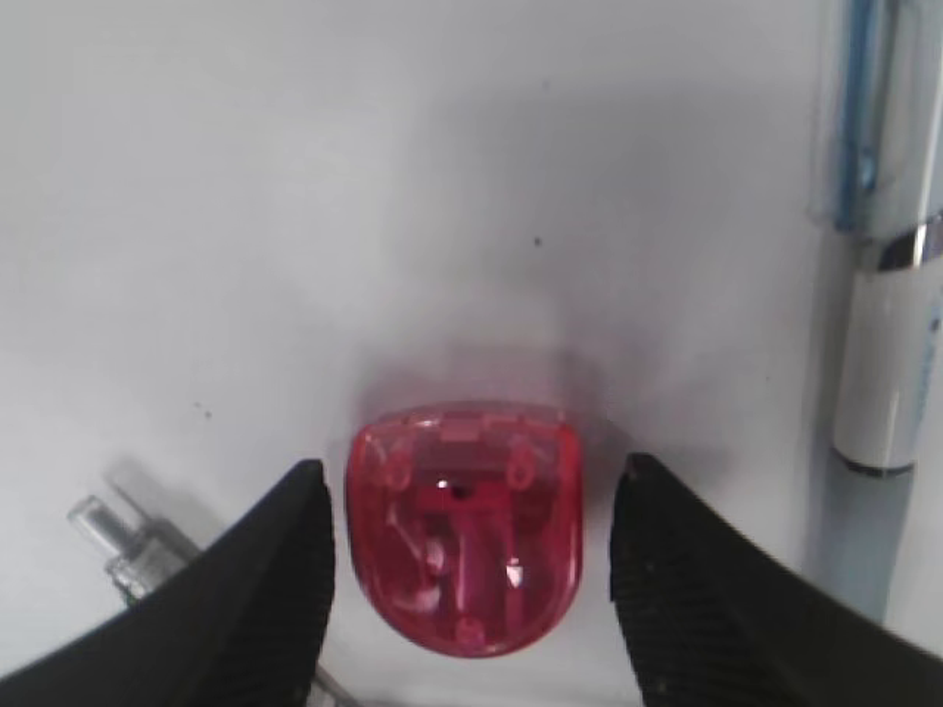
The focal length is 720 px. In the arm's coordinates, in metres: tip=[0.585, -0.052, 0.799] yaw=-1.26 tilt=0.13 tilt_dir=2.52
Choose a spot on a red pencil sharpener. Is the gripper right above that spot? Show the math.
Red pencil sharpener: pixel (466, 542)
Going straight down, the gripper lands at: (467, 477)
Gap right in the image ≈ 0.001 m
Gap up in the image ≈ -0.003 m
Image right, in the arm's axes = (cos(yaw), sin(yaw)) = (cos(-1.26), sin(-1.26)) = (0.306, -0.952)
Image up, in the arm's axes = (-sin(yaw), cos(yaw)) = (0.952, 0.306)
Move = gap right * image right + gap up * image up = 0.001 * (0.306, -0.952) + (-0.003) * (0.952, 0.306) = (-0.003, -0.002) m
Goal = tip + move = (0.585, -0.052) + (-0.003, -0.002) = (0.582, -0.054) m
Length of the move = sqrt((-0.003)^2 + (-0.002)^2) = 0.004 m
Lined up (within 0.02 m)? 0.004 < 0.02, so yes
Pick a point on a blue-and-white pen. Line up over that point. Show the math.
Blue-and-white pen: pixel (877, 293)
Going straight down, the gripper lands at: (467, 477)
Gap right in the image ≈ 0.056 m
Gap up in the image ≈ 0.037 m
Image right, in the arm's axes = (cos(yaw), sin(yaw)) = (cos(-1.26), sin(-1.26)) = (0.306, -0.952)
Image up, in the arm's axes = (-sin(yaw), cos(yaw)) = (0.952, 0.306)
Move = gap right * image right + gap up * image up = 0.056 * (0.306, -0.952) + 0.037 * (0.952, 0.306) = (0.052, -0.042) m
Goal = tip + move = (0.585, -0.052) + (0.052, -0.042) = (0.637, -0.094) m
Length of the move = sqrt(0.052^2 + (-0.042)^2) = 0.067 m
Lined up to begin with (within 0.02 m)? 0.067 >= 0.02, so no
